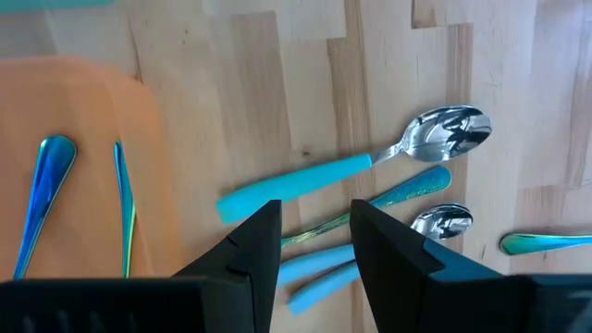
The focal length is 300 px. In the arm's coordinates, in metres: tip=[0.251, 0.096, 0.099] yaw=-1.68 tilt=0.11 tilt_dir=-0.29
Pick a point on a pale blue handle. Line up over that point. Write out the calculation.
Pale blue handle: at (284, 188)
Going straight down, the gripper lands at: (307, 154)
Error right in the picture ≈ -0.017 m
Error up in the picture ≈ -0.022 m
Picture right, in the arm's axes = (cos(yaw), sin(yaw)) = (cos(-1.68), sin(-1.68)) = (-0.109, -0.994)
Picture up, in the arm's axes = (-sin(yaw), cos(yaw)) = (0.994, -0.109)
Move = error right * picture right + error up * picture up = -0.017 * (-0.109, -0.994) + (-0.022) * (0.994, -0.109) = (-0.020, 0.019) m
New position = tip + move = (0.251, 0.096) + (-0.020, 0.019) = (0.231, 0.115) m
Length of the move = sqrt((-0.020)^2 + 0.019^2) = 0.028 m
Lined up to begin with (within 0.02 m)? 0.028 >= 0.02, so no
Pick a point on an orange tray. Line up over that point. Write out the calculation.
Orange tray: at (67, 97)
Going straight down, the gripper lands at: (307, 154)
Error right in the picture ≈ -0.151 m
Error up in the picture ≈ 0.039 m
Picture right, in the arm's axes = (cos(yaw), sin(yaw)) = (cos(-1.68), sin(-1.68)) = (-0.109, -0.994)
Picture up, in the arm's axes = (-sin(yaw), cos(yaw)) = (0.994, -0.109)
Move = error right * picture right + error up * picture up = -0.151 * (-0.109, -0.994) + 0.039 * (0.994, -0.109) = (0.055, 0.146) m
New position = tip + move = (0.251, 0.096) + (0.055, 0.146) = (0.306, 0.242) m
Length of the move = sqrt(0.055^2 + 0.146^2) = 0.156 m
Lined up to begin with (within 0.02 m)? 0.156 >= 0.02, so no
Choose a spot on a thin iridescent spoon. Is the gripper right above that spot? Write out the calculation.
Thin iridescent spoon: at (128, 208)
Going straight down, the gripper lands at: (307, 154)
Error right in the picture ≈ -0.124 m
Error up in the picture ≈ -0.036 m
Picture right, in the arm's axes = (cos(yaw), sin(yaw)) = (cos(-1.68), sin(-1.68)) = (-0.109, -0.994)
Picture up, in the arm's axes = (-sin(yaw), cos(yaw)) = (0.994, -0.109)
Move = error right * picture right + error up * picture up = -0.124 * (-0.109, -0.994) + (-0.036) * (0.994, -0.109) = (-0.022, 0.127) m
New position = tip + move = (0.251, 0.096) + (-0.022, 0.127) = (0.229, 0.223) m
Length of the move = sqrt((-0.022)^2 + 0.127^2) = 0.129 m
Lined up (within 0.02 m)? 0.129 >= 0.02, so no
